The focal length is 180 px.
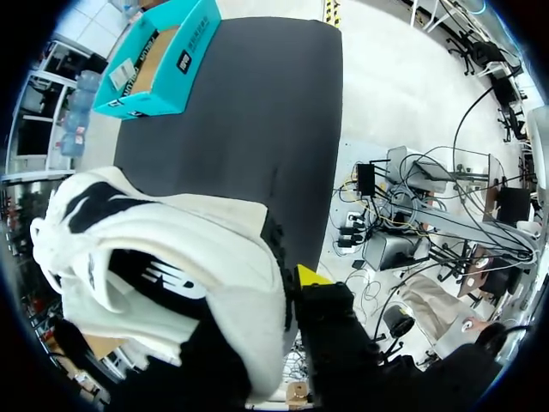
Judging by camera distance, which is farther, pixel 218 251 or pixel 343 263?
pixel 343 263

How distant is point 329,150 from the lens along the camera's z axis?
41.1 centimetres

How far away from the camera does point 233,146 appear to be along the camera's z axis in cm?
41.1

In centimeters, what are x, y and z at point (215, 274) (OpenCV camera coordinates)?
(-2.6, 3.0, 6.8)

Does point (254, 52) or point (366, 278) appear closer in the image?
point (254, 52)

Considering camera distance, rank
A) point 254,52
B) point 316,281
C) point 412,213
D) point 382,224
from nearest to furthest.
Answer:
point 316,281, point 254,52, point 412,213, point 382,224

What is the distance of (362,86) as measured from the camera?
105.9 centimetres

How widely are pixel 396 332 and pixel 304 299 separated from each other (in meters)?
1.84

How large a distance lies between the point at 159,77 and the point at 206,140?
205 millimetres

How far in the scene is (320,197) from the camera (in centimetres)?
42.5

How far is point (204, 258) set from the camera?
0.229 feet

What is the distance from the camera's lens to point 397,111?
1074 mm

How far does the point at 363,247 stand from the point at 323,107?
997 mm

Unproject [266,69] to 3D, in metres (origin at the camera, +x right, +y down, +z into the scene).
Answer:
(-0.032, -0.349, 0.384)

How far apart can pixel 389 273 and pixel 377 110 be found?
1.33 metres

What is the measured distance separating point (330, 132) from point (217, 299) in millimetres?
429

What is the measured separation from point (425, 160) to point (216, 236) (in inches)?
44.28

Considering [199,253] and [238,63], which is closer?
[199,253]

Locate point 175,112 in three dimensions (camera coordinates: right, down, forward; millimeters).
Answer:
(-280, -243, 390)

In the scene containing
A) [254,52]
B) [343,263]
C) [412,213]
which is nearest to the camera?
[254,52]

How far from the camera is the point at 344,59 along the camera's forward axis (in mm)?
1035

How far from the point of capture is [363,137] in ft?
3.60

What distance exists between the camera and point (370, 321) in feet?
4.34
